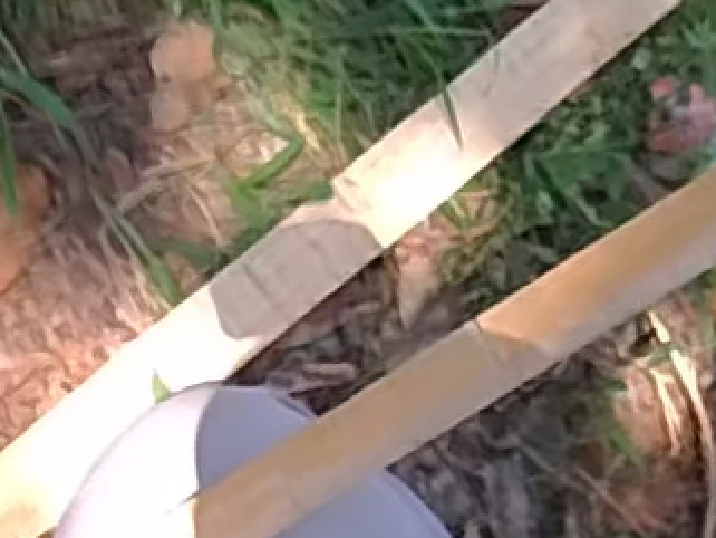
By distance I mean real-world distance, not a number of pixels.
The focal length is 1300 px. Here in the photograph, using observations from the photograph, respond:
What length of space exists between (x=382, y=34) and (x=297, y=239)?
15.1cm

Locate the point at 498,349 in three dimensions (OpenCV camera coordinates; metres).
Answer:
(0.055, 0.032, 0.518)

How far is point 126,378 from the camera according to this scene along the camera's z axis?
683mm

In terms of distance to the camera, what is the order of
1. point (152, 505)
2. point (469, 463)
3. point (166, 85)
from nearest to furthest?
point (152, 505), point (166, 85), point (469, 463)

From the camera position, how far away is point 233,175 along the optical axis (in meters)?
0.752

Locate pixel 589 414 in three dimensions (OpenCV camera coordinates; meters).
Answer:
(0.150, 0.095, 0.861)

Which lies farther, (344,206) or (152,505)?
(344,206)

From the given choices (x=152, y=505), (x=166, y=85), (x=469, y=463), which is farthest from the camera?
(x=469, y=463)

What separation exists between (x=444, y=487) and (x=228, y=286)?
0.181 metres

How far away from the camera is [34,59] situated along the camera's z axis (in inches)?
28.08

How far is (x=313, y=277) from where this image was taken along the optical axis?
2.435 ft

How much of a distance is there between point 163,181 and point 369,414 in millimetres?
262

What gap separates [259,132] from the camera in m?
0.766

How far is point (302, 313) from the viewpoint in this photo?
0.737 metres

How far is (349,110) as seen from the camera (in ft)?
2.607

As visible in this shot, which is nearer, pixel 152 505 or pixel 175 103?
pixel 152 505

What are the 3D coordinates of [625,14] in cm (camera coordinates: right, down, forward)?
(17.8, -17.0, 89.9)

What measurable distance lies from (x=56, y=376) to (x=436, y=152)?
0.265 metres

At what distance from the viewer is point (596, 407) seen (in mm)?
863

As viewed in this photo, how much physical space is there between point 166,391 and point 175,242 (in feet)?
0.307

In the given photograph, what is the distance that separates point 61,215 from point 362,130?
0.653 feet

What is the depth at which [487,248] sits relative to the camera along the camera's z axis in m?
0.812

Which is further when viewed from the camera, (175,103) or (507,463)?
(507,463)
